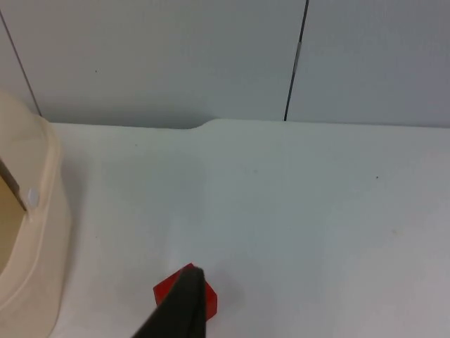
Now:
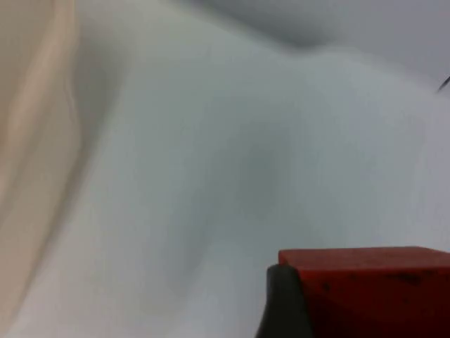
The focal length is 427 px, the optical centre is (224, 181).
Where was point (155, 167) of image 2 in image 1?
[123, 214]
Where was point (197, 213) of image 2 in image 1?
[158, 231]
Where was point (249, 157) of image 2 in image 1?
[181, 189]
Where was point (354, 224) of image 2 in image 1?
[257, 207]
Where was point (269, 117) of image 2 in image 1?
[186, 164]
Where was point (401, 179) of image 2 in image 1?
[278, 174]
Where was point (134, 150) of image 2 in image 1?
[107, 208]
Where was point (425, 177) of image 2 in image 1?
[292, 168]
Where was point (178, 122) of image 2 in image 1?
[130, 183]
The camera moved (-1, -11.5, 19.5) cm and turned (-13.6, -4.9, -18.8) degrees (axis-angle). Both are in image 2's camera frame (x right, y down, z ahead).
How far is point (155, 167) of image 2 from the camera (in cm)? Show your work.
Same point in image 1: (123, 214)
Lens distortion: small
Corrected for the turn = (123, 214) rotated by (13.6, 4.9, 18.8) degrees = (170, 85)
Shift in y = 85 - 167 = -82 px
Pixels from centre = 85 - 181 = -96 px
Depth = (focal length * move down - pixels from centre * move ahead) / shift = (427 * (-11.5) - (-96) * 19.5) / (-82) = (-4910.5 - (-1872)) / (-82) = -3038.5 / (-82) = 37.1 cm
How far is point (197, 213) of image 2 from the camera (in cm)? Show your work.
Same point in image 1: (158, 231)
Lens distortion: small
Corrected for the turn = (158, 231) rotated by (13.6, 4.9, 18.8) degrees = (198, 113)
Shift in y = 113 - 213 = -100 px
Pixels from centre = 113 - 181 = -68 px
Depth = (focal length * move down - pixels from centre * move ahead) / shift = (427 * (-11.5) - (-68) * 19.5) / (-100) = (-4910.5 - (-1326)) / (-100) = -3584.5 / (-100) = 35.8 cm
